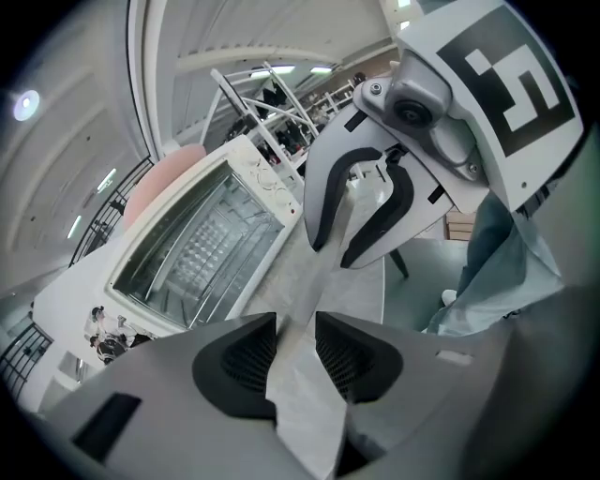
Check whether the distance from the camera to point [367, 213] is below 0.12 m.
no
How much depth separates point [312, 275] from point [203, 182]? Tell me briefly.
It's 0.112 m deeper.
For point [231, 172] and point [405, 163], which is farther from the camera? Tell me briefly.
I'd go with point [231, 172].
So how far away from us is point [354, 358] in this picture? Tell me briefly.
Roughly 0.051 m from the viewpoint.
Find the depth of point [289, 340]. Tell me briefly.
Somewhere near 0.095 m.
